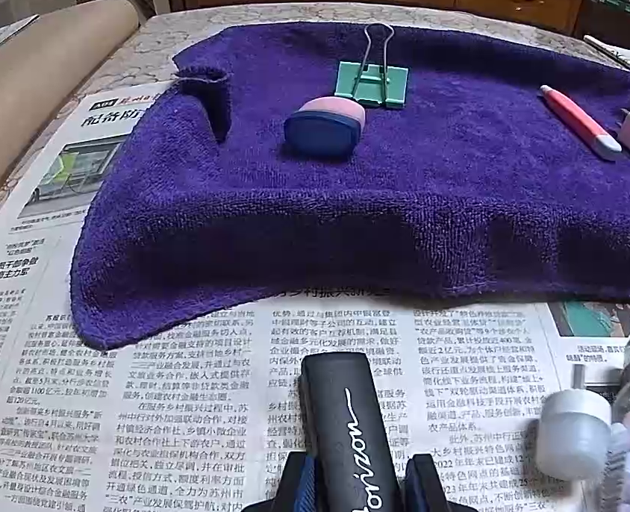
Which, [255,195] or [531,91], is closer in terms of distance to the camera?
[255,195]

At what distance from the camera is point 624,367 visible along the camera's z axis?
5.06 inches

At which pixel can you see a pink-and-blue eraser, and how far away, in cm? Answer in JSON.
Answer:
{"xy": [325, 128], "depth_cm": 21.4}

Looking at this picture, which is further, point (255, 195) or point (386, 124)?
point (386, 124)

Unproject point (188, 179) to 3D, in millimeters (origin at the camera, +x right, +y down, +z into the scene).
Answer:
(-49, -31, 174)

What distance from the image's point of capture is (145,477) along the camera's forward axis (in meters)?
0.117

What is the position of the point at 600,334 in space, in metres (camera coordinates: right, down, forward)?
(0.110, 0.026, 0.151)

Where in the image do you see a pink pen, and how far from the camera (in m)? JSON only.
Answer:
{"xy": [578, 120], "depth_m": 0.255}

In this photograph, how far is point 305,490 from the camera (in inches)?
3.86

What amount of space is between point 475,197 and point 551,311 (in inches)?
2.18

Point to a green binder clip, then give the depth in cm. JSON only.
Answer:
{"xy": [373, 80], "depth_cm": 25.9}

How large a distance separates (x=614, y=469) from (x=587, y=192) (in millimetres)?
155

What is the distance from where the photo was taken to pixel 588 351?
0.479ft

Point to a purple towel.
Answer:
[426, 191]

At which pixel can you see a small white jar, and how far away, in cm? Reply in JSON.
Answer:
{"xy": [573, 434], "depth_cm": 10.2}

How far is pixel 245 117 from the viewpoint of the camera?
25.0 centimetres

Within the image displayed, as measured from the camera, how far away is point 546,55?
11.42 inches

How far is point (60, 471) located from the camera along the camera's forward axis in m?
0.117

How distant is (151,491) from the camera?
4.48 inches

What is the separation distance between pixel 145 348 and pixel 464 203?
0.118 m

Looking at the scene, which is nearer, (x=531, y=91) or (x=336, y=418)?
(x=336, y=418)

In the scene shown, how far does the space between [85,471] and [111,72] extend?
13.23 inches
